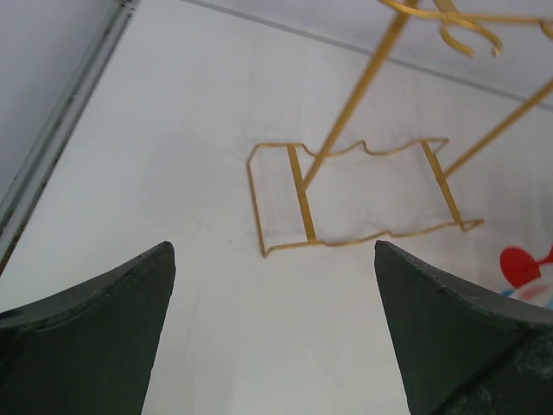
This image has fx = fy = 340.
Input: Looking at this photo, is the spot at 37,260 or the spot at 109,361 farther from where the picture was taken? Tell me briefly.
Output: The spot at 37,260 is further away.
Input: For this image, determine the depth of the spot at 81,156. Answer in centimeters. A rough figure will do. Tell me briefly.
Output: 46 centimetres, roughly.
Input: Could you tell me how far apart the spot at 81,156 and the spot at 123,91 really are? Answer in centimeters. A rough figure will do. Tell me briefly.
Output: Roughly 13 centimetres.
